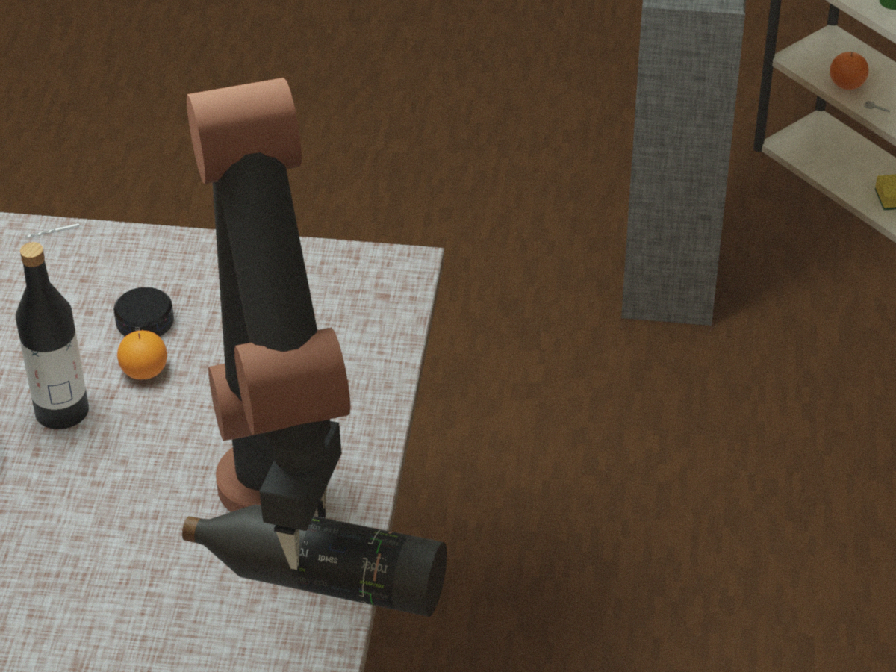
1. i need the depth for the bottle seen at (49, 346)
288 centimeters
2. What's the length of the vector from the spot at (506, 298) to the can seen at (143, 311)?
131 centimeters
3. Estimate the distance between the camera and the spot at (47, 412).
296 centimeters
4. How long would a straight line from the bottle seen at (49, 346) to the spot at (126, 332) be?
24 centimeters
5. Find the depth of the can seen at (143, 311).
311 centimeters
